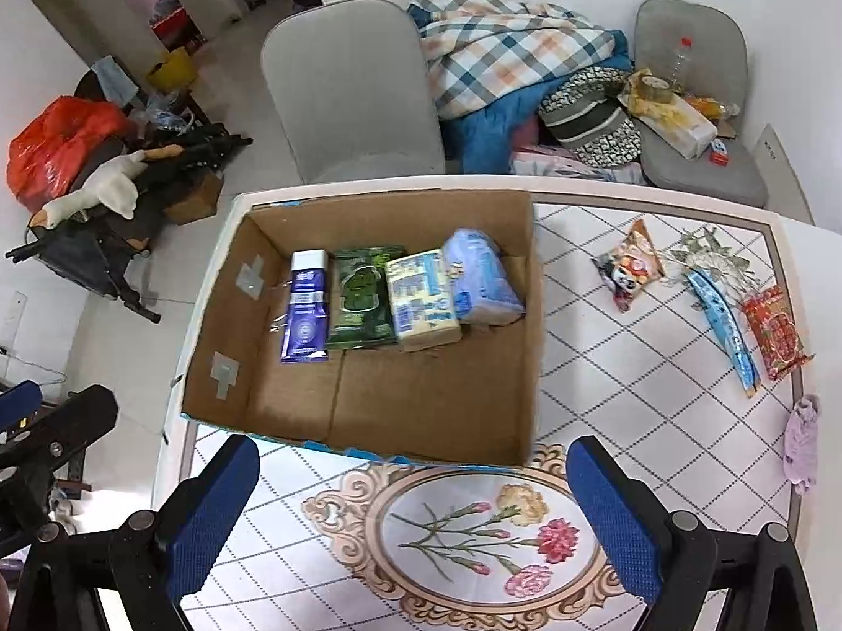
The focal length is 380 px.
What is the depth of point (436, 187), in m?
0.49
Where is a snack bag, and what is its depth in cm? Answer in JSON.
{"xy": [632, 273], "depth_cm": 36.1}
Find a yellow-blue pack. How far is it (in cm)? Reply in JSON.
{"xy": [421, 300], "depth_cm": 38.3}
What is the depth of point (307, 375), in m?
0.44
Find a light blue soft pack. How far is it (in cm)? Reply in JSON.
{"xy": [480, 276], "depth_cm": 36.3}
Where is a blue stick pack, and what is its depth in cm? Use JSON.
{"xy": [725, 331], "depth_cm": 33.0}
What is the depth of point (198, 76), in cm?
253.5
